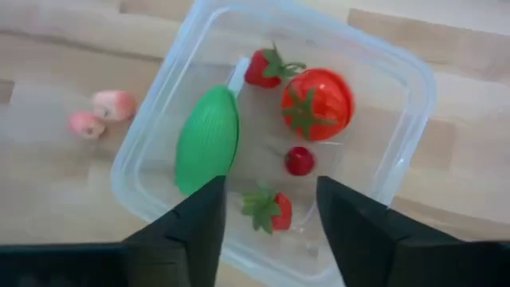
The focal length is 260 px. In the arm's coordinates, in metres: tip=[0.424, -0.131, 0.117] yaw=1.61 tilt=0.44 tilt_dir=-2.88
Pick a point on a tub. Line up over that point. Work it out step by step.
Tub: at (414, 80)
Going straight down, the gripper lands at: (281, 174)
Error right in the image ≈ 0.120 m
Error up in the image ≈ 0.083 m
Image right, in the arm's axes = (cos(yaw), sin(yaw)) = (cos(1.61), sin(1.61)) = (-0.039, 0.999)
Image up, in the arm's axes = (-sin(yaw), cos(yaw)) = (-0.999, -0.039)
Move = error right × image right + error up × image up = 0.120 × (-0.039, 0.999) + 0.083 × (-0.999, -0.039) = (-0.088, 0.117) m
Goal = tip + move = (0.424, -0.131) + (-0.088, 0.117) = (0.336, -0.014) m
Length of the move = √((-0.088)² + 0.117²) = 0.146 m
Lined up to begin with (within 0.02 m)? 0.146 ≥ 0.02, so no
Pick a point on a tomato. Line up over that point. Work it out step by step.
Tomato: at (317, 103)
Going straight down, the gripper lands at: (281, 174)
Error right in the image ≈ 0.027 m
Error up in the image ≈ 0.053 m
Image right, in the arm's axes = (cos(yaw), sin(yaw)) = (cos(1.61), sin(1.61)) = (-0.039, 0.999)
Image up, in the arm's axes = (-sin(yaw), cos(yaw)) = (-0.999, -0.039)
Move = error right × image right + error up × image up = 0.027 × (-0.039, 0.999) + 0.053 × (-0.999, -0.039) = (-0.054, 0.025) m
Goal = tip + move = (0.424, -0.131) + (-0.054, 0.025) = (0.370, -0.106) m
Length of the move = √((-0.054)² + 0.025²) = 0.060 m
Lined up to begin with (within 0.02 m)? 0.060 ≥ 0.02, so no
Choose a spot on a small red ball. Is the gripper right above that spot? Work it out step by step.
Small red ball: at (300, 160)
Going straight down, the gripper lands at: (281, 174)
Error right in the image ≈ 0.016 m
Error up in the image ≈ 0.012 m
Image right, in the arm's axes = (cos(yaw), sin(yaw)) = (cos(1.61), sin(1.61)) = (-0.039, 0.999)
Image up, in the arm's axes = (-sin(yaw), cos(yaw)) = (-0.999, -0.039)
Move = error right × image right + error up × image up = 0.016 × (-0.039, 0.999) + 0.012 × (-0.999, -0.039) = (-0.013, 0.016) m
Goal = tip + move = (0.424, -0.131) + (-0.013, 0.016) = (0.411, -0.115) m
Length of the move = √((-0.013)² + 0.016²) = 0.021 m
Lined up (within 0.02 m)? 0.021 ≥ 0.02, so no
